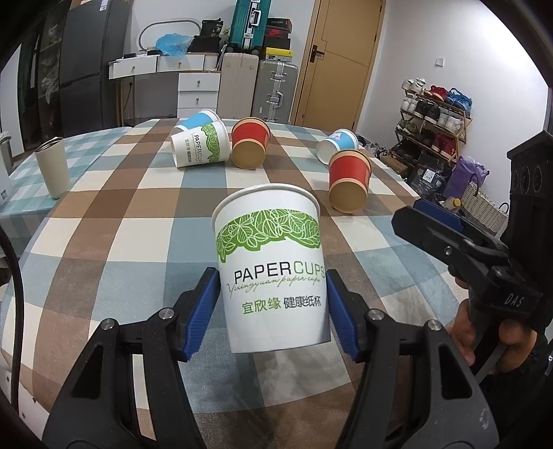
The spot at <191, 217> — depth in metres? 0.230m
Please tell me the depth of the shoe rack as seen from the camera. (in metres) 1.271m
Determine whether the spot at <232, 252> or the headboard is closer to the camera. Not in this picture
